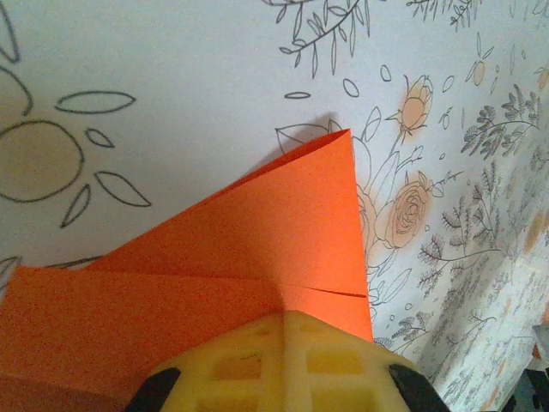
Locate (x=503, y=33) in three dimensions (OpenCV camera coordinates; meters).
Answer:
(0.095, -0.072, 0.138)

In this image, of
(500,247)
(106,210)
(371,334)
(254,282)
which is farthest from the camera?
(500,247)

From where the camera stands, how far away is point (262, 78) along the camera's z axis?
69mm

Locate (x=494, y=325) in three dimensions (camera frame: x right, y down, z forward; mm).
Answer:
(179, 98, 273)

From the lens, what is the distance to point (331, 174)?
0.09 m

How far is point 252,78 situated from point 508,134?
0.545 ft

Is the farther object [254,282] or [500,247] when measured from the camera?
[500,247]

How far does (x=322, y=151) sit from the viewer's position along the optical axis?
0.08 metres

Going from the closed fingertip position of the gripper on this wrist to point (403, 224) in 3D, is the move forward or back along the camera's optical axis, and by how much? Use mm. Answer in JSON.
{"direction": "forward", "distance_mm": 32}

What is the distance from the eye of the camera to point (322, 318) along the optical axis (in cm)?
10.4

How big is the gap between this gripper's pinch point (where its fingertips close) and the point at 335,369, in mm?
24

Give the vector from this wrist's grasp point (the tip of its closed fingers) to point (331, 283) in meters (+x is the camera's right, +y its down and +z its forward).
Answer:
(0.015, -0.011, 0.008)

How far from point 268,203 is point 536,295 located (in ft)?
1.38

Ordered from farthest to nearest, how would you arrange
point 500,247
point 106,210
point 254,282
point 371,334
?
point 500,247 → point 371,334 → point 254,282 → point 106,210

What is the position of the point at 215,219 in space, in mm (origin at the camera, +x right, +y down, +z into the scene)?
(-13, 3, 70)

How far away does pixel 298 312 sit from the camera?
0.09 m

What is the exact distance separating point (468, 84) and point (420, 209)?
5.3 cm

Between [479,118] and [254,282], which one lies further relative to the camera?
[479,118]

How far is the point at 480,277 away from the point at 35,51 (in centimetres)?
24.1

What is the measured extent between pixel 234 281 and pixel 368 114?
5.9cm

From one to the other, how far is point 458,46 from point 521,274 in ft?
0.84

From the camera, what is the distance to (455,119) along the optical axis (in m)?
0.13

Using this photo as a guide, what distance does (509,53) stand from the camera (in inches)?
5.82

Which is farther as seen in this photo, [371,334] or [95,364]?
[371,334]

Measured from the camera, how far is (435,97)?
4.57 inches

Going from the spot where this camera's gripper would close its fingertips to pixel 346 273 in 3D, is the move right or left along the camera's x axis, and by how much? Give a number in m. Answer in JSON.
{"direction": "right", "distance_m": 0.020}

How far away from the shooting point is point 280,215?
81mm
